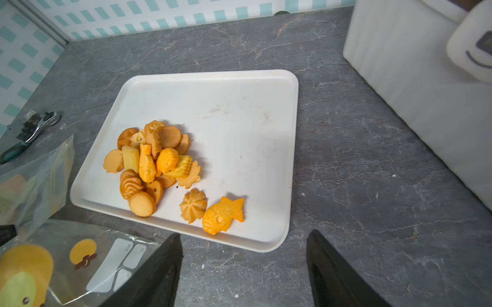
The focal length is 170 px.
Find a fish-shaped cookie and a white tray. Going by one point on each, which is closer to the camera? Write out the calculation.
Fish-shaped cookie: at (226, 210), depth ≈ 23.3 cm
White tray: at (234, 110), depth ≈ 31.2 cm
Compare the depths: 23.3 < 31.2
Closer to the camera: fish-shaped cookie
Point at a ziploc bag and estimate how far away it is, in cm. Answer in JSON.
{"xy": [74, 262], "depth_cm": 27.2}
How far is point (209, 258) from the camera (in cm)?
23.2
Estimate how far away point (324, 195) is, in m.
0.23
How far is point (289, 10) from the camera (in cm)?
41.9
